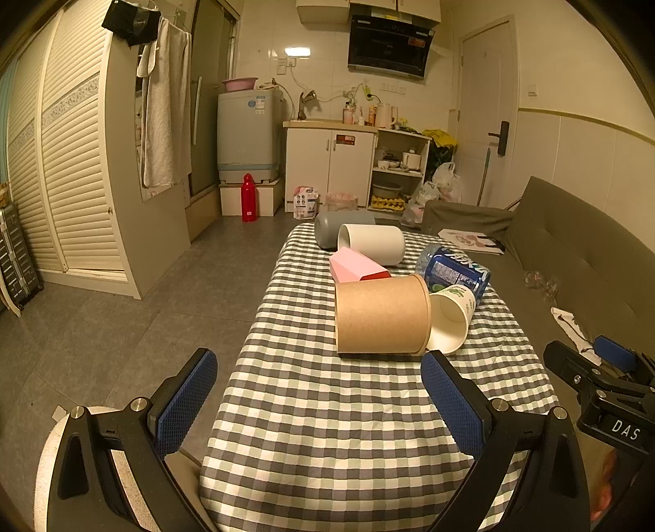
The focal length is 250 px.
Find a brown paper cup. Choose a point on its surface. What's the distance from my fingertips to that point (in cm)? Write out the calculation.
Where the fingertips would meet: at (317, 345), depth ≈ 13.1 cm
Brown paper cup: at (378, 314), depth ≈ 21.8 cm
Ahead = object depth - fingertip depth = 21.8 - 13.1 = 8.7 cm
Right of the fingertips ≈ 5.4 cm
Down from the fingertips ≈ -0.4 cm
Distance = √(ahead² + right² + down²) = √(8.7² + 5.4² + (-0.4)²) = 10.2 cm
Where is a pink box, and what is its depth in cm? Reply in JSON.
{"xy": [348, 267], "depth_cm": 31.0}
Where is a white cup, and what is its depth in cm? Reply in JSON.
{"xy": [453, 303], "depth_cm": 23.6}
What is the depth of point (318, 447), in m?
0.171
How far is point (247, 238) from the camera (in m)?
1.663
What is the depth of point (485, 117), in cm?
128.5
